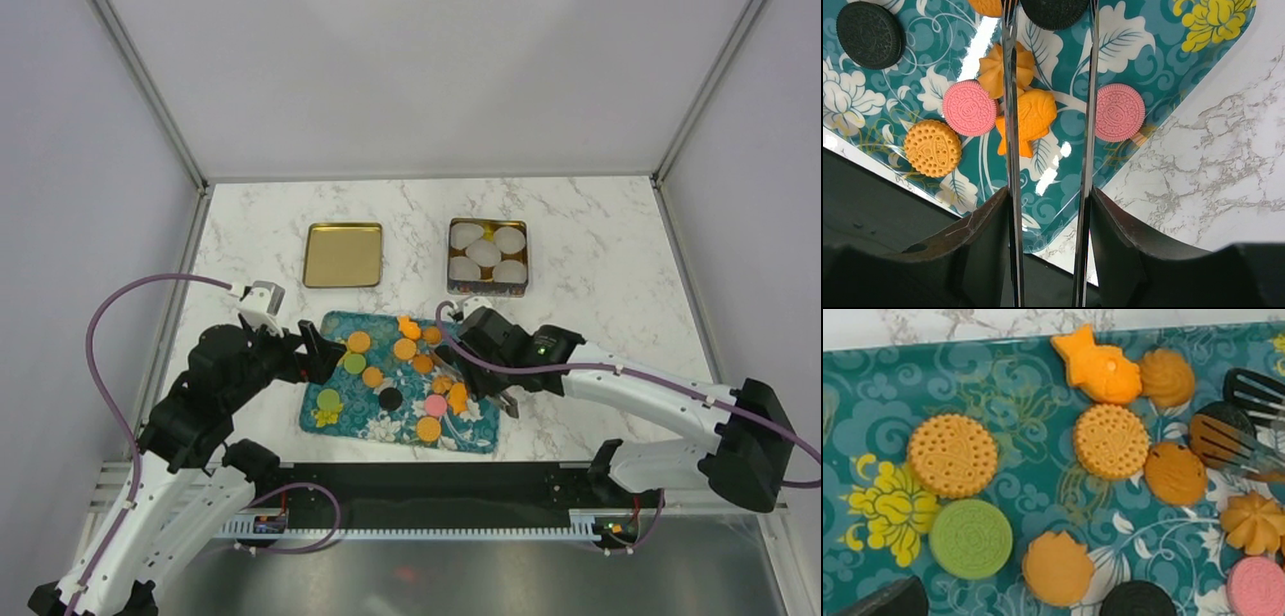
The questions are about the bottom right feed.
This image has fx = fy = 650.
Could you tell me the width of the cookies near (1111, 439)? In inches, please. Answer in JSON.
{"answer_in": 1.9}
